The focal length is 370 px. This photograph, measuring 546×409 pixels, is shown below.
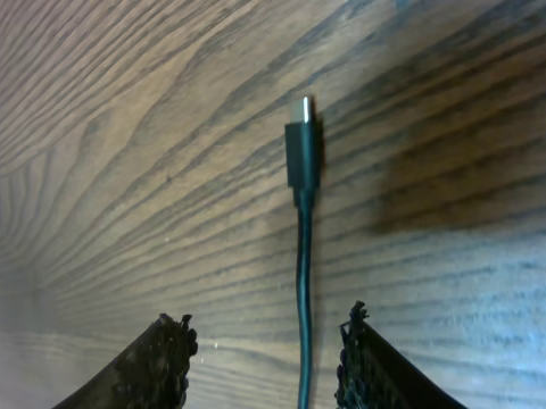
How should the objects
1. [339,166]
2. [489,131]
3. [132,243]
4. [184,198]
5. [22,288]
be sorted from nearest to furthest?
[489,131]
[339,166]
[184,198]
[132,243]
[22,288]

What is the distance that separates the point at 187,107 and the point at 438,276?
0.105 m

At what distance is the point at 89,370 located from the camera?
287 mm

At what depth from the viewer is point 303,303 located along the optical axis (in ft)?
0.440

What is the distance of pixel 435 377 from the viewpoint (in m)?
0.126

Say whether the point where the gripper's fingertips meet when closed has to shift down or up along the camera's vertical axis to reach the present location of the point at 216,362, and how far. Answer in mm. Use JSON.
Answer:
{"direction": "down", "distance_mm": 48}

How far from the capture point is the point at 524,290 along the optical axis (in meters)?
0.101

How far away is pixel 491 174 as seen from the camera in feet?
0.312

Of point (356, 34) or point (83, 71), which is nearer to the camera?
point (356, 34)

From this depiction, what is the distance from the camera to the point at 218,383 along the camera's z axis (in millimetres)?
196

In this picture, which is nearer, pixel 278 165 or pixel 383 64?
pixel 383 64

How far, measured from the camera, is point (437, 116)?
97mm

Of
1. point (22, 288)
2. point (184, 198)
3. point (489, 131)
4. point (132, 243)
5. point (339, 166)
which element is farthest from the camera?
point (22, 288)

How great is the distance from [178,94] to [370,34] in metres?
0.075

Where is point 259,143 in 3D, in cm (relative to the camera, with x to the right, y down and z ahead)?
(-0.5, -2.1, 12.8)

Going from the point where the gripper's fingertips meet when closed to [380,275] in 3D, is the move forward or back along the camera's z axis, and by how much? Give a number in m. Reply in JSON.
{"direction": "forward", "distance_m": 0.028}

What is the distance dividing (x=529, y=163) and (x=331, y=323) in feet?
0.281

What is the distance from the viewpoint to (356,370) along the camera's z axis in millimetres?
85

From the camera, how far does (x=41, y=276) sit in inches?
10.59

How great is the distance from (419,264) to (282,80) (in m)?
0.071

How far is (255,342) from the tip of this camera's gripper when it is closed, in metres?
0.079

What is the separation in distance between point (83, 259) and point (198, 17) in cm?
16.7

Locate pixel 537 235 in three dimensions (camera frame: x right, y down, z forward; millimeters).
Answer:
(68, 8, 95)

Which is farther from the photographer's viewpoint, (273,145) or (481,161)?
(273,145)

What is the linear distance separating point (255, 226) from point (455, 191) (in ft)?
0.236

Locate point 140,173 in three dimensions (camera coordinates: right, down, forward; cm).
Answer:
(-6.0, -1.4, 16.7)

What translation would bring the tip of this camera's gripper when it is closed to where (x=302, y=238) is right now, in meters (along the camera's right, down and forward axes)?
(0.011, -0.023, 0.030)
